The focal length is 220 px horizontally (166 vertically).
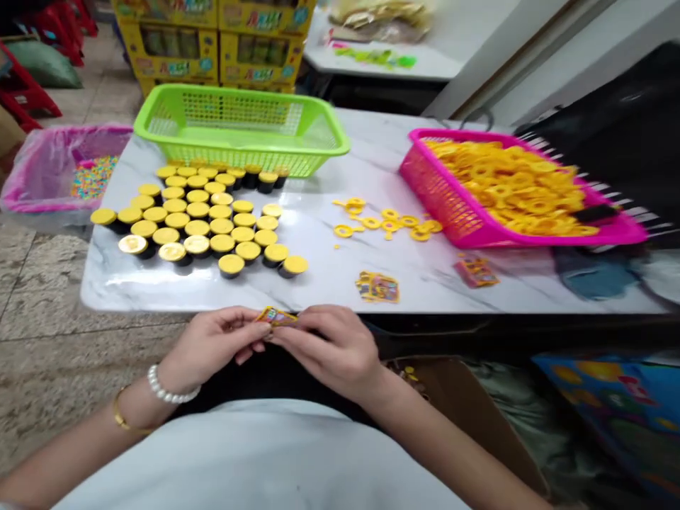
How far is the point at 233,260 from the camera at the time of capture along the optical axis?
9.63 inches

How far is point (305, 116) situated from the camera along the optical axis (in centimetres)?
49.4

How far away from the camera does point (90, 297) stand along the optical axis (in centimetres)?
17.8

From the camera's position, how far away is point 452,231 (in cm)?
49.6

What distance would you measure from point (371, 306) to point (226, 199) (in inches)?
11.39

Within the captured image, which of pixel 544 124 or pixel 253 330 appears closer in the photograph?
pixel 253 330

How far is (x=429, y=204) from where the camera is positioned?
51.8 cm

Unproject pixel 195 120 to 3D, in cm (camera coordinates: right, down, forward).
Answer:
(-30.1, -39.4, 40.3)

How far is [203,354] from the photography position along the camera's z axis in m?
0.177

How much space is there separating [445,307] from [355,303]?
0.467 feet

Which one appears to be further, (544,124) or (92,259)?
(544,124)

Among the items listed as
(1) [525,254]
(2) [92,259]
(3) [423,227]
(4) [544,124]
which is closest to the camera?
(2) [92,259]

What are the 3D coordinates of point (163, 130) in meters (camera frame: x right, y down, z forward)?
(-0.356, -0.354, 0.365)

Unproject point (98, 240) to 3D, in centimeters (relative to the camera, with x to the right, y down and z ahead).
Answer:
(-32.7, -2.9, 20.9)

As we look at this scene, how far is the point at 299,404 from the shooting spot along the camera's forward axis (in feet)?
1.015

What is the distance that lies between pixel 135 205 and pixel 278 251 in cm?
21.3

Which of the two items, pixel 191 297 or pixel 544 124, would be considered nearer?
pixel 191 297

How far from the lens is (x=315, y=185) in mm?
447

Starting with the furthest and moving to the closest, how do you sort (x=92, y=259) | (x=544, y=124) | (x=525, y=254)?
(x=544, y=124), (x=525, y=254), (x=92, y=259)

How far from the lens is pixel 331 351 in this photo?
209 millimetres

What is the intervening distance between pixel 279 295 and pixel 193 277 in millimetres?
121

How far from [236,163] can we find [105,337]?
1001 mm

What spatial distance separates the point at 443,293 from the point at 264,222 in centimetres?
30.6
